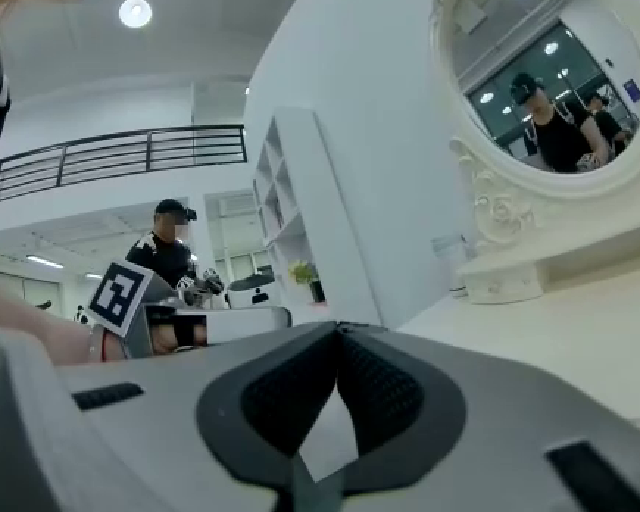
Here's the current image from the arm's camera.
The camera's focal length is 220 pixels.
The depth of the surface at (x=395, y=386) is 73 mm.
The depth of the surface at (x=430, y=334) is 452 mm.
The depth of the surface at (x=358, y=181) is 1016 mm.
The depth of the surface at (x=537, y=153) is 346 mm.
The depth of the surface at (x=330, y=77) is 977 mm.
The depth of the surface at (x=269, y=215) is 1727 mm.
